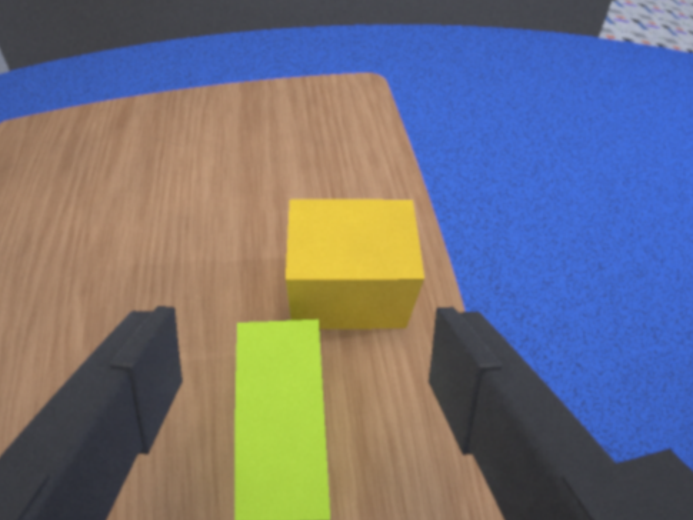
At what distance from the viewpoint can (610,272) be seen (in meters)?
0.269

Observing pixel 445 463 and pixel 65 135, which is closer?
pixel 445 463

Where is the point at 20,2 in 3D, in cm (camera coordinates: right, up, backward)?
(-46.9, 37.2, -49.0)

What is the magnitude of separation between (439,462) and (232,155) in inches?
9.11

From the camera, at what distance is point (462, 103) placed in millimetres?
353

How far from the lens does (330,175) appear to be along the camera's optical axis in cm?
30.1

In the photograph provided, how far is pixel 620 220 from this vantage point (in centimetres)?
29.4

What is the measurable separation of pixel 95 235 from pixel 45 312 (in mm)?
60

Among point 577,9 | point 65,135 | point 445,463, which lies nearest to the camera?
point 445,463

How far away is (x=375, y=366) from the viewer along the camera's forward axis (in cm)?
23.1

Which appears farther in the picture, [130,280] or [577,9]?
[577,9]

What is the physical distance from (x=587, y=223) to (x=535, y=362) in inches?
4.50

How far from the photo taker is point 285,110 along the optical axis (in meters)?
0.337

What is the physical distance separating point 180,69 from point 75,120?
0.103m

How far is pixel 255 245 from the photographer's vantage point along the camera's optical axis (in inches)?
10.56

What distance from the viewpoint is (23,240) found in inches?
10.27

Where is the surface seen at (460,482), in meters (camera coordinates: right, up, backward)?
(0.055, -0.104, -0.200)
